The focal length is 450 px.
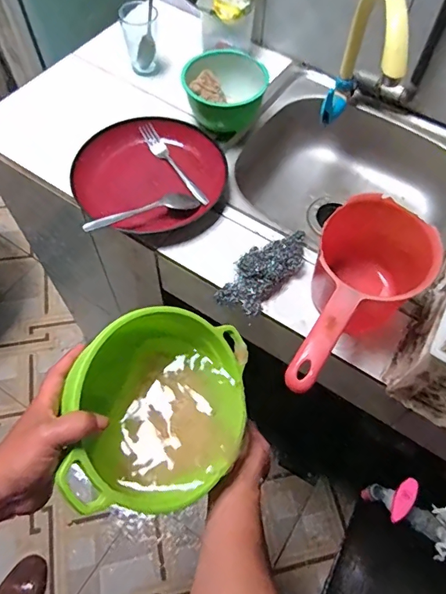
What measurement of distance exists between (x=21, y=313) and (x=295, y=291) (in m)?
1.243

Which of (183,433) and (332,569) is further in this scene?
(332,569)

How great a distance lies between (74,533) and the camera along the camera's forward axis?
4.080ft

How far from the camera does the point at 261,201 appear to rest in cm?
82.4

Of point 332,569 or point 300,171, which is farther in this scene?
point 332,569

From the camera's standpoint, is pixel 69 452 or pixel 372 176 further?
pixel 372 176

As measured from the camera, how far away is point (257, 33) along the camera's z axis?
84.1cm

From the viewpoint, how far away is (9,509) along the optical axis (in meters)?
0.392

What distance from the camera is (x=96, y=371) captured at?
519 mm

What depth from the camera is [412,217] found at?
0.511 meters

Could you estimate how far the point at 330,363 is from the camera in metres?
0.606

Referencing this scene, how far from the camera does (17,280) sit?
5.206 ft

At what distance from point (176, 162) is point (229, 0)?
321 millimetres

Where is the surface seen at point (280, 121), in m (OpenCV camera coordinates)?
(0.112, -0.340, 0.857)

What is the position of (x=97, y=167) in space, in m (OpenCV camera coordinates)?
(-0.188, -0.196, 0.680)

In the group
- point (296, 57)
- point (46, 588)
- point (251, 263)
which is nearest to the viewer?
point (251, 263)

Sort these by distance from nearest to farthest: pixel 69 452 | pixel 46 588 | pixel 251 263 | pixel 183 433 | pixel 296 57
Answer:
pixel 69 452, pixel 183 433, pixel 251 263, pixel 296 57, pixel 46 588

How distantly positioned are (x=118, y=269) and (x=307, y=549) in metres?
0.930

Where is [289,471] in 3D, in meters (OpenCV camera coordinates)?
(0.204, 0.535, 1.366)

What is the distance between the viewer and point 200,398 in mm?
539

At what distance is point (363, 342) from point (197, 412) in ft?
0.759

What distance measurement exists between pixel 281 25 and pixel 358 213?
49.8 cm

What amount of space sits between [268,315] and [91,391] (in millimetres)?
234
